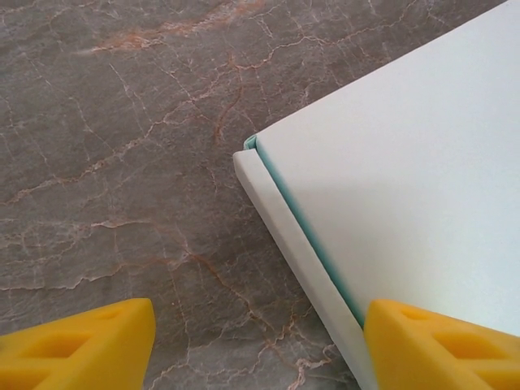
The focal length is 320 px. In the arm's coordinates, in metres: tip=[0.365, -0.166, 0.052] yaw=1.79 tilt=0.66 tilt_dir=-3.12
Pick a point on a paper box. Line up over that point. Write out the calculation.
Paper box: at (406, 179)
Spot straight below the gripper: (246, 297)
Gap right in the image ≈ 0.050 m
Gap up in the image ≈ 0.042 m
Image right, in the arm's axes = (cos(yaw), sin(yaw)) = (cos(1.79), sin(1.79)) = (-0.217, 0.976)
Image up, in the arm's axes = (-sin(yaw), cos(yaw)) = (-0.976, -0.217)
Move = gap right * image right + gap up * image up = 0.050 * (-0.217, 0.976) + 0.042 * (-0.976, -0.217) = (-0.052, 0.040) m
New position = tip + move = (0.365, -0.166) + (-0.052, 0.040) = (0.313, -0.126) m
Length of the move = sqrt((-0.052)^2 + 0.040^2) = 0.066 m
Lined up already (within 0.02 m)? 0.066 >= 0.02, so no
